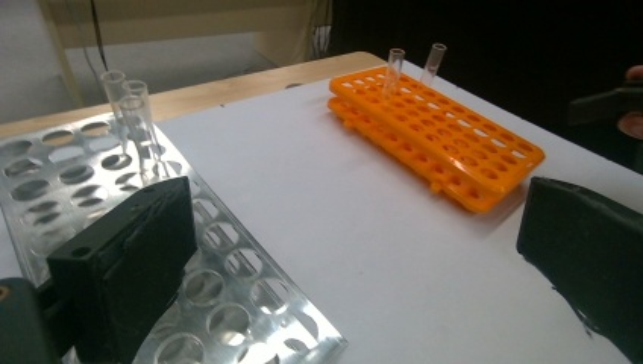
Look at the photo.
Q: Taking 80 cm as the threshold, is point 401,173 beyond it from the camera? Answer yes or no.
A: No.
Q: please estimate depth for point 257,269
Report lengths in centimetres.
A: Around 17.6 cm.
Q: Give me the direct distance from point 299,25 to point 454,323. Report lengths in centimetres.
A: Around 184.3 cm.
Q: depth from camera for point 454,323
Report lengths in centimetres.
A: Around 24.9 cm.
Q: Report the depth value at point 254,197. Report lengths in centimetres.
A: Around 31.5 cm.
